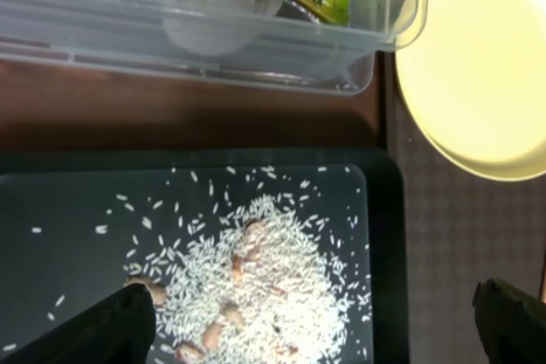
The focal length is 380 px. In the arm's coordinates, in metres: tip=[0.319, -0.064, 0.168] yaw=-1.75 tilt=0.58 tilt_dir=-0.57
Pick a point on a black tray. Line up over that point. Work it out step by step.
Black tray: pixel (6, 178)
Where the gripper would land: (248, 234)
Gap right in the picture: about -0.148 m
Gap up in the picture: about 0.035 m
Picture right, in the arm's axes = (cos(yaw), sin(yaw)) = (cos(-1.75), sin(-1.75)) = (-0.178, -0.984)
Picture up, in the arm's axes = (-sin(yaw), cos(yaw)) = (0.984, -0.178)
Move = gap right * picture right + gap up * picture up = -0.148 * (-0.178, -0.984) + 0.035 * (0.984, -0.178) = (0.061, 0.139) m
New position = tip + move = (0.319, -0.064) + (0.061, 0.139) = (0.380, 0.075) m
Length of the move = sqrt(0.061^2 + 0.139^2) = 0.152 m
Lined up before moving (within 0.02 m)? 0.152 >= 0.02, so no
